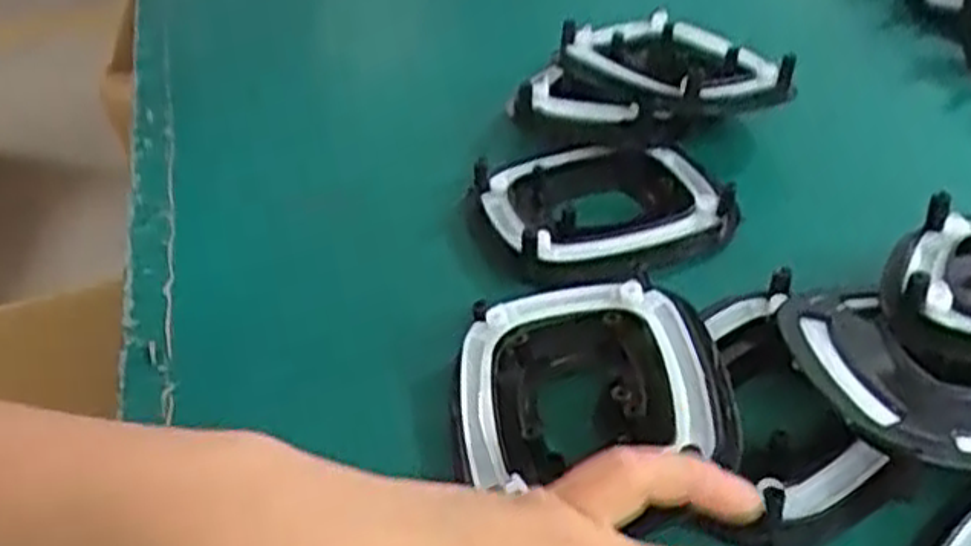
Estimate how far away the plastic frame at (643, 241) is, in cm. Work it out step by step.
Opposite edges: (478, 224), (735, 192)
Real span ≈ 11.3 cm
Span in the image = √((735 − 478)² + (224 − 192)²) = 259 px
Focal length ≈ 990 px
Distance from the camera = focal length × real span / span in the image = 990 × 11.3 / 259 = 43.2 cm
